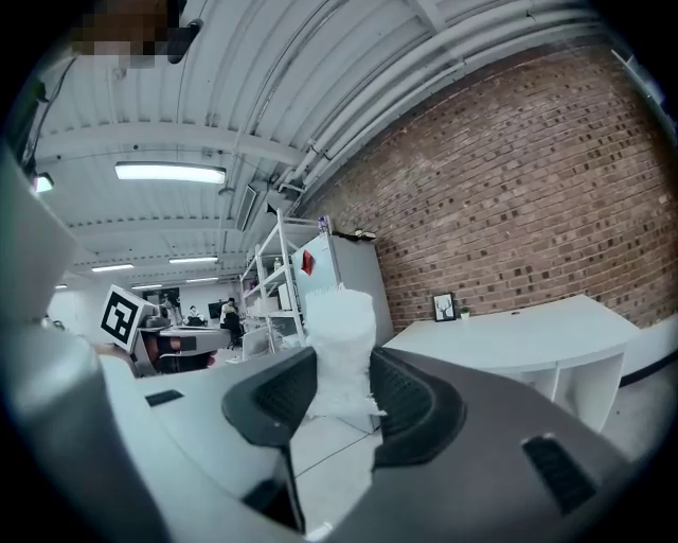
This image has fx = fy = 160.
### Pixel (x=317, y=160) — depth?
Maybe 159.7 centimetres.

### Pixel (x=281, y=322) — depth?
Maybe 235.2 centimetres.

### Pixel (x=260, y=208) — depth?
Maybe 226.8 centimetres.

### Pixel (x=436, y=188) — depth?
Maybe 101.1 centimetres.

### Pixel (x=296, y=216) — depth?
Maybe 252.8 centimetres.

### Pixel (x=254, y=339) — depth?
Maybe 161.7 centimetres.

